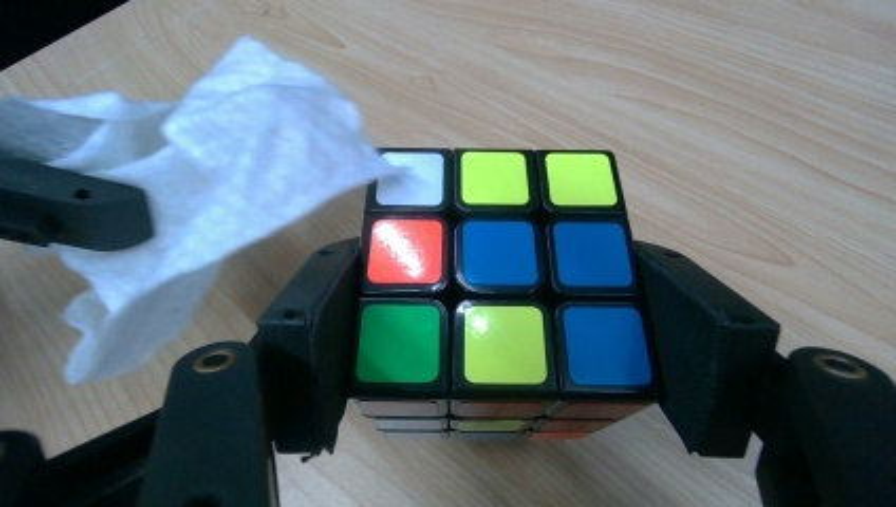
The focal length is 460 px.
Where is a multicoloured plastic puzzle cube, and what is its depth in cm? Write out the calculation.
Pixel: (506, 343)
Endpoints: (364, 294), (641, 294)
Size in the image = 641 - 364 = 277 px
True size ≈ 4.7 cm
Distance from the camera = focal length * true size / size in the image = 460 * 4.7 / 277 = 7.8 cm
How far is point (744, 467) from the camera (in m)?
0.140
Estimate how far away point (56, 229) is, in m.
0.112
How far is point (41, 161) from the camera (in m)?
0.120
